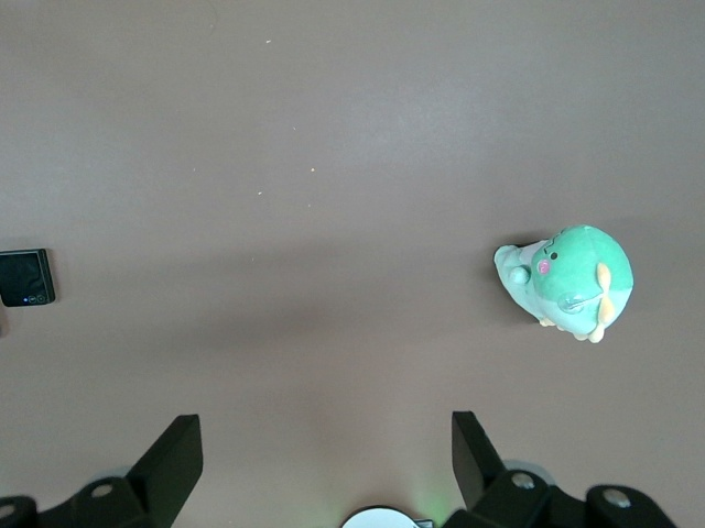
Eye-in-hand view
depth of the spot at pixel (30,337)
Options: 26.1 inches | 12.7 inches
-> 26.1 inches
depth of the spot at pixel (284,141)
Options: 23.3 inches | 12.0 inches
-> 23.3 inches
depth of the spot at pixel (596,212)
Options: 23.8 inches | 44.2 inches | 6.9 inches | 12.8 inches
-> 23.8 inches
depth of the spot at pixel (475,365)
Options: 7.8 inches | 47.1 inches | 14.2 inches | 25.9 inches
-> 25.9 inches
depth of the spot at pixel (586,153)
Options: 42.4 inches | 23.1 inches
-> 23.1 inches
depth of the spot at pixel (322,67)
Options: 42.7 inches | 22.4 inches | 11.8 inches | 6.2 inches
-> 22.4 inches
